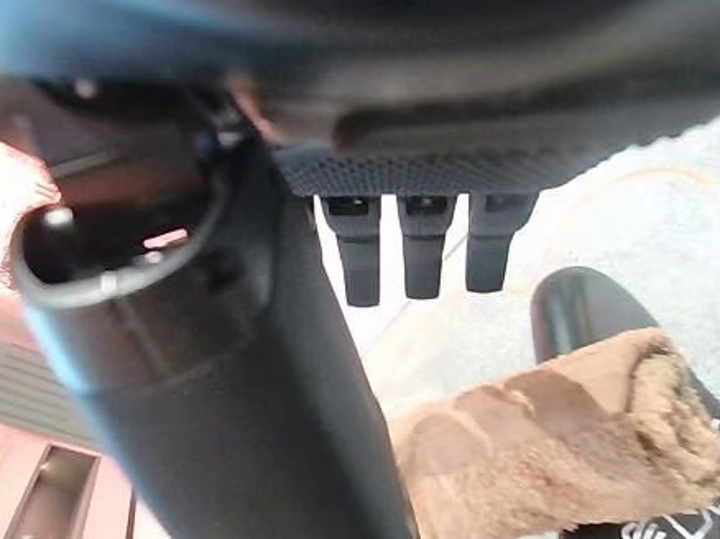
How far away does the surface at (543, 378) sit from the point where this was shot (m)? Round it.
0.23

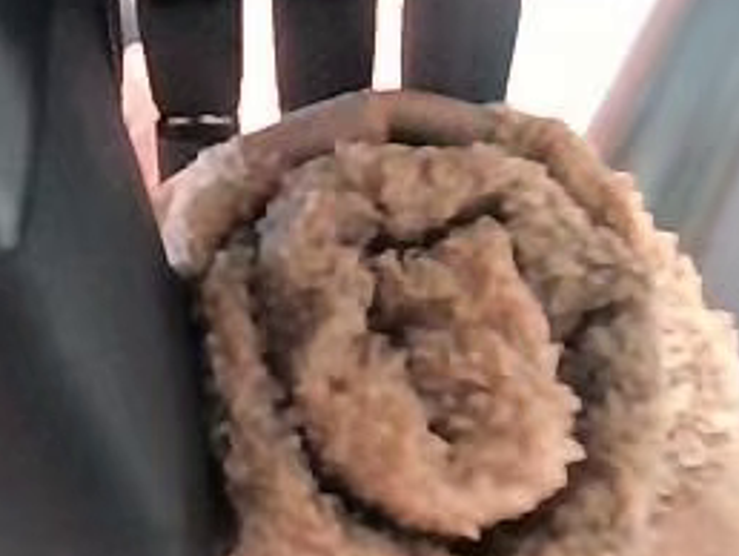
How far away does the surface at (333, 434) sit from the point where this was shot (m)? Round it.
0.08

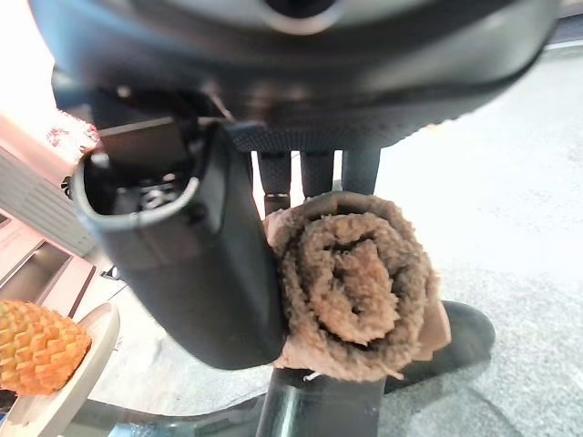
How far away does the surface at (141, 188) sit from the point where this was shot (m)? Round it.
0.06

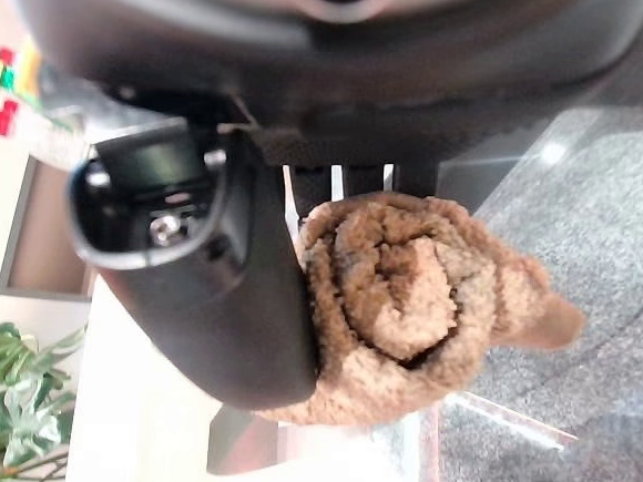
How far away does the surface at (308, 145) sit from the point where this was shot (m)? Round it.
0.07

